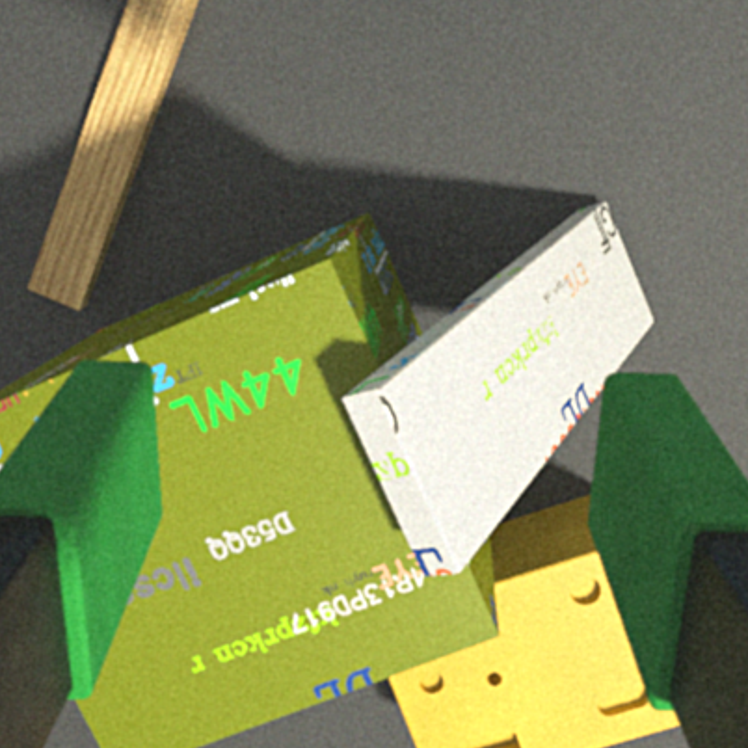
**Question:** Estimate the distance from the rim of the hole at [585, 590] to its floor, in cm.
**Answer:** 0.4cm

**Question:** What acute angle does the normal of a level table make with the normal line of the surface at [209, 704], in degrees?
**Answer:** 0 degrees

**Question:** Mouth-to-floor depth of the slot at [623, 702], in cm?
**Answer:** 0.4cm

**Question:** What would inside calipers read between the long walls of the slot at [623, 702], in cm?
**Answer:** 0.7cm

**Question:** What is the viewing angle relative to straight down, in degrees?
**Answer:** 16 degrees

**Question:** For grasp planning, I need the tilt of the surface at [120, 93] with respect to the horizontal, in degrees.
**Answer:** 0 degrees

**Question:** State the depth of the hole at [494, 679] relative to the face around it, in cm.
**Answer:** 0.7cm

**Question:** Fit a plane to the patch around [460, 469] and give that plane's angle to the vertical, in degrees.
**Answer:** 30 degrees

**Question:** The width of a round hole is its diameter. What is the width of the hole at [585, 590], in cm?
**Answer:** 1.0cm

